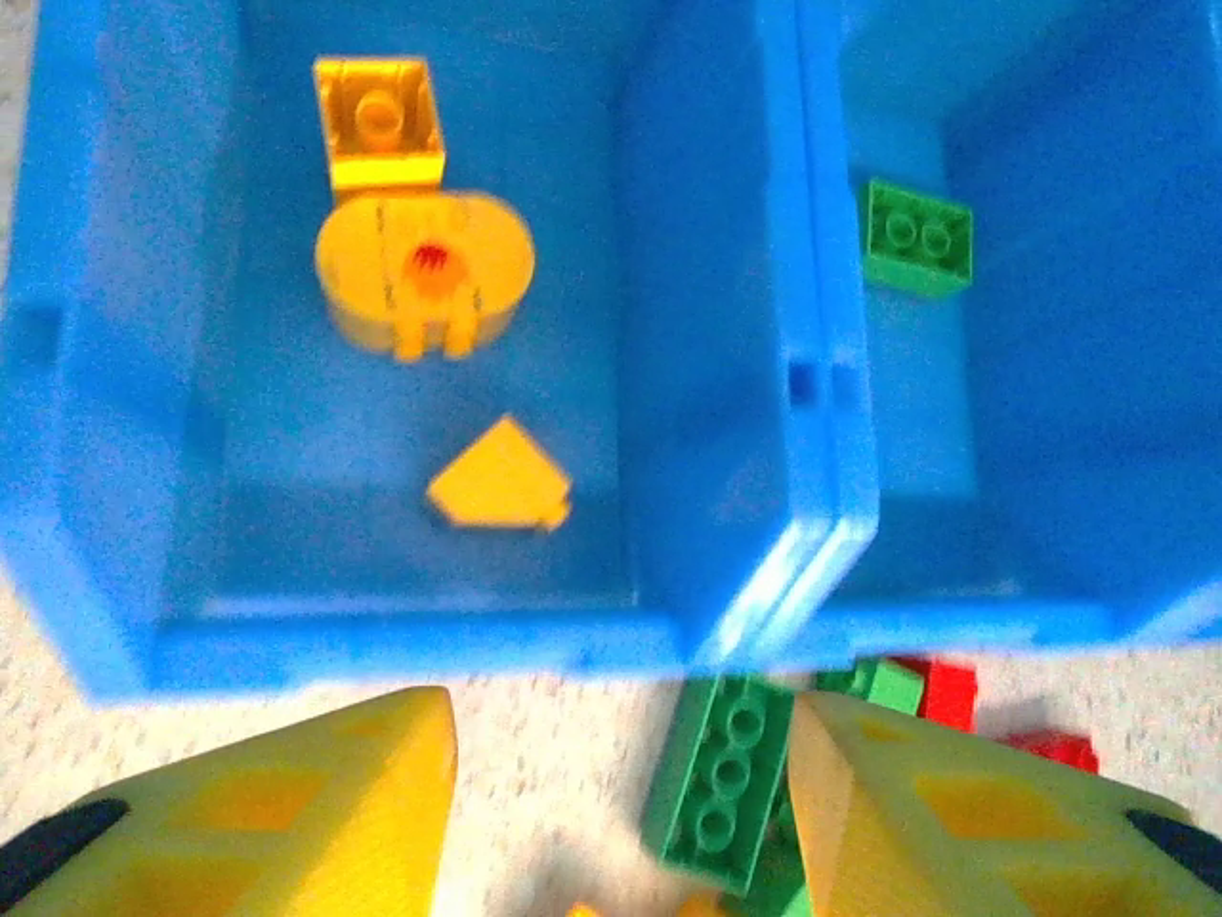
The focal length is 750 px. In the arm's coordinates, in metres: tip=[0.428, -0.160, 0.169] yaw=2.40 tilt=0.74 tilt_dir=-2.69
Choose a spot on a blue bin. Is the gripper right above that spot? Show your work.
Blue bin: at (726, 287)
Where the gripper would land: (498, 669)
Gap right in the picture ~ 0.047 m
Gap up in the picture ~ 0.093 m
Picture right, in the arm's axes = (cos(yaw), sin(yaw)) = (cos(2.40), sin(2.40)) = (-0.737, 0.675)
Picture up, in the arm's axes = (-sin(yaw), cos(yaw)) = (-0.675, -0.737)
Move = gap right * picture right + gap up * picture up = 0.047 * (-0.737, 0.675) + 0.093 * (-0.675, -0.737) = (-0.097, -0.037) m
Target = tip + move = (0.428, -0.160) + (-0.097, -0.037) = (0.331, -0.197) m
Length of the move = sqrt((-0.097)**2 + (-0.037)**2) = 0.104 m
Lined up (within 0.02 m)? 0.104 >= 0.02, so no
